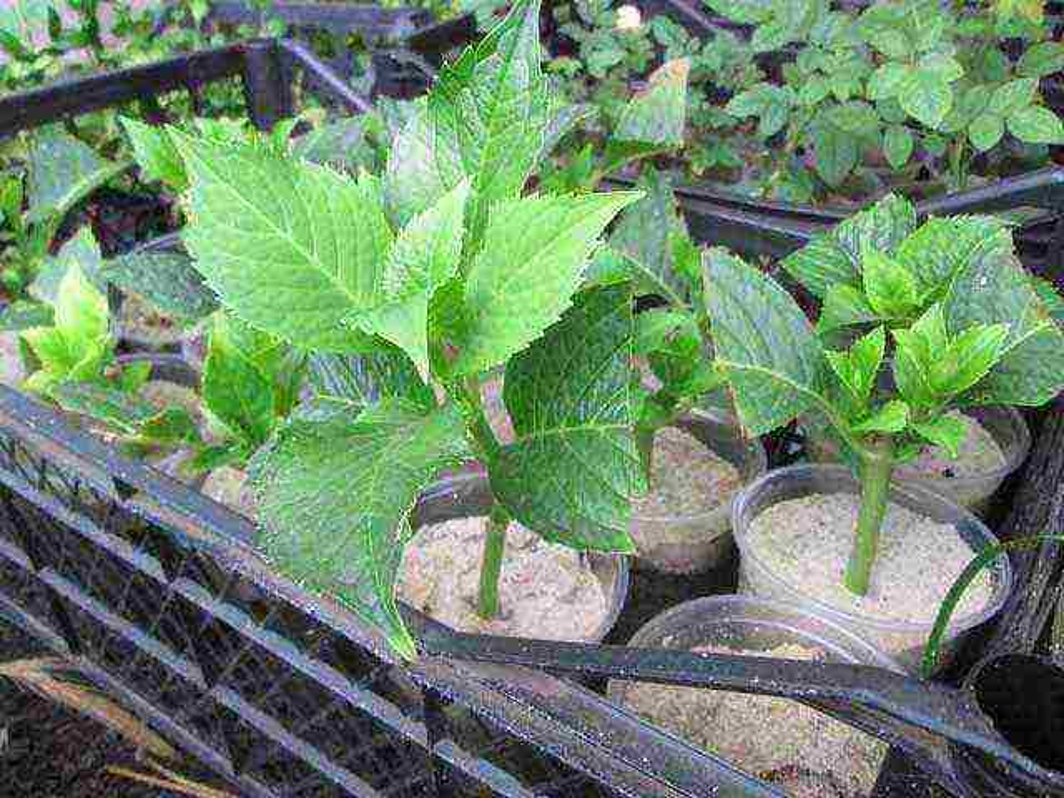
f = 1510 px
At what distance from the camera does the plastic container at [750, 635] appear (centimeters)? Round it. Depth: 45 cm.
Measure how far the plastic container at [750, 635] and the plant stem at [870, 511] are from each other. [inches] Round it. About 2 in apart.
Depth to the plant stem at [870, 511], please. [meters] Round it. Somewhere near 0.43 m.
